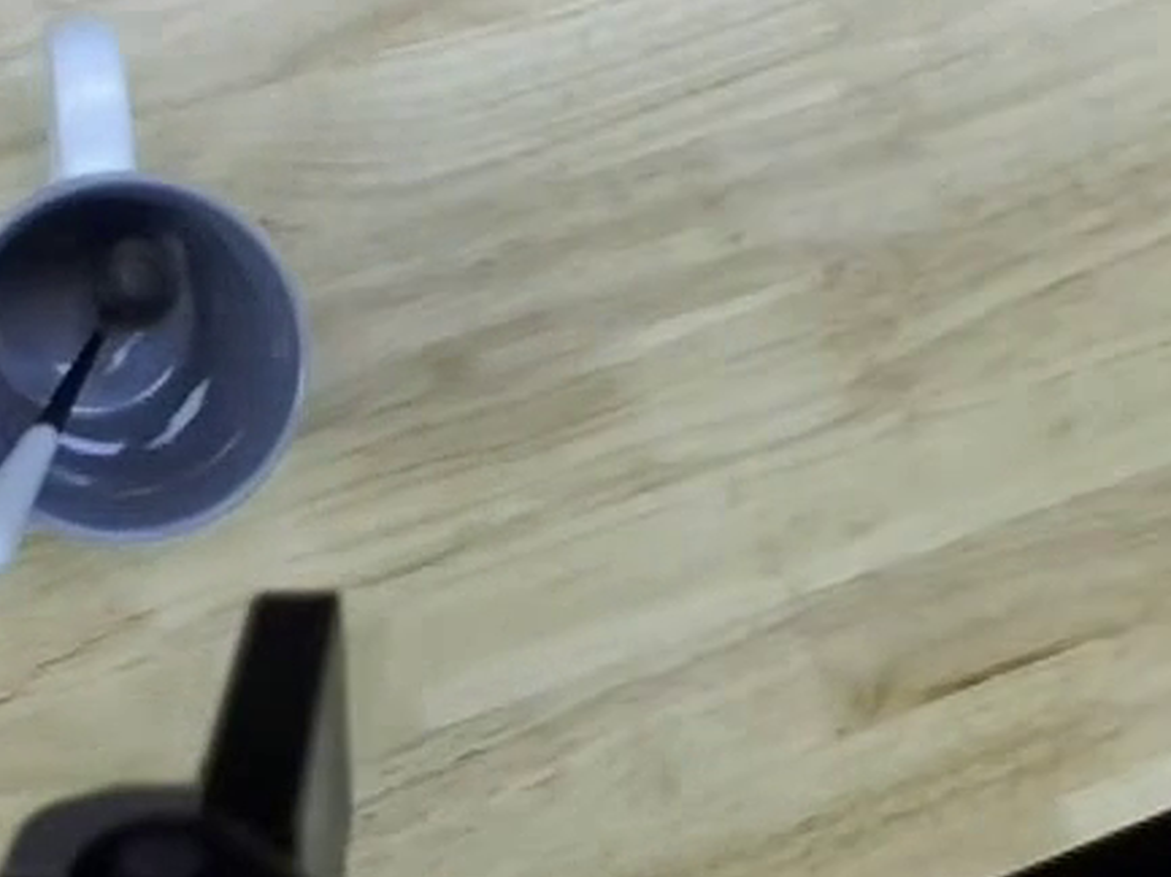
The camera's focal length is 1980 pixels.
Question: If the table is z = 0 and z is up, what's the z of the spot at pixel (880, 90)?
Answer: about 0.0 in

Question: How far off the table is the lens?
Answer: about 22.8 in

